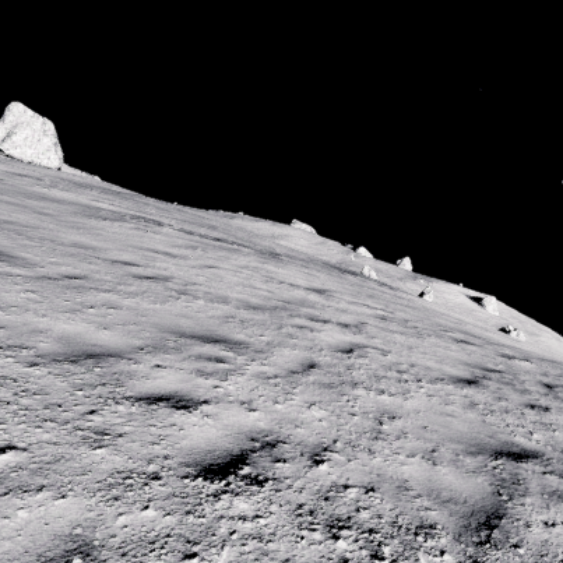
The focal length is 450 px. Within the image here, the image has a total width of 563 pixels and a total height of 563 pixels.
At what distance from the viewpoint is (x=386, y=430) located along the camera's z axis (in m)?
5.02

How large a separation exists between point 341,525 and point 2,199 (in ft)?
44.0

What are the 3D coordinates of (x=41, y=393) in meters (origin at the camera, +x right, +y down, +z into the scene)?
(-1.97, 0.92, 4.17)

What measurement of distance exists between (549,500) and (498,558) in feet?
4.51

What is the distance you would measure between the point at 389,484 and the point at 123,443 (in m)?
2.23

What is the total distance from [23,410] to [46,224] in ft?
29.2

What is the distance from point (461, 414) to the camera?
6033 mm

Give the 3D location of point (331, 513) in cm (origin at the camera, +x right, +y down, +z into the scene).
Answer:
(40, 172, 347)

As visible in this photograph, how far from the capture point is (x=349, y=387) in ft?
19.7

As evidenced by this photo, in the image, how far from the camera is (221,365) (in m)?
5.68

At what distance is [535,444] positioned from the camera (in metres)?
5.54

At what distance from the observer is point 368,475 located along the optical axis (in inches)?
160

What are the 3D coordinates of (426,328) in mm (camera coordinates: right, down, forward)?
(3949, 1274, 11721)

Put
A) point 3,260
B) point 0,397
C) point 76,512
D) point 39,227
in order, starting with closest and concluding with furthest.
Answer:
point 76,512, point 0,397, point 3,260, point 39,227

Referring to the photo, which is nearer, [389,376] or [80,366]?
[80,366]

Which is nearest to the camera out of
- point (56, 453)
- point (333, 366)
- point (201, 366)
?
point (56, 453)

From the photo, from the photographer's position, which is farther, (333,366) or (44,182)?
(44,182)

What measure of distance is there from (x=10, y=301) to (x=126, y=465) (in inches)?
139

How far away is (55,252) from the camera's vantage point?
29.8ft

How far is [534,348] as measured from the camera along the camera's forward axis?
17.3 meters

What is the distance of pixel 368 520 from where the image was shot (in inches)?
137

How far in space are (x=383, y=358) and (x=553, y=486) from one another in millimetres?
3474

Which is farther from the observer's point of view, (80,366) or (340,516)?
(80,366)
